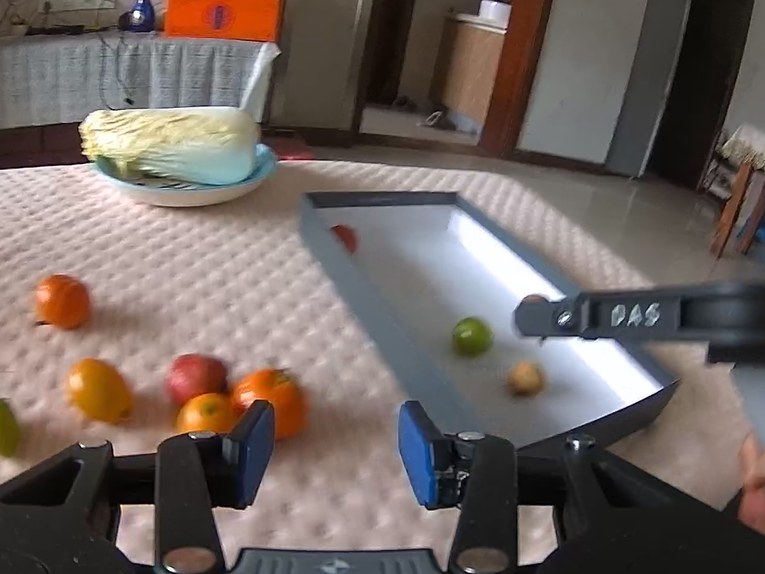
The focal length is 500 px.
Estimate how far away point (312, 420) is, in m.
0.276
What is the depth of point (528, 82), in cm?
248.4
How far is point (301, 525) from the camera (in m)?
0.216
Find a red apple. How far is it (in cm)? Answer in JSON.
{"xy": [192, 376], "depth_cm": 25.3}
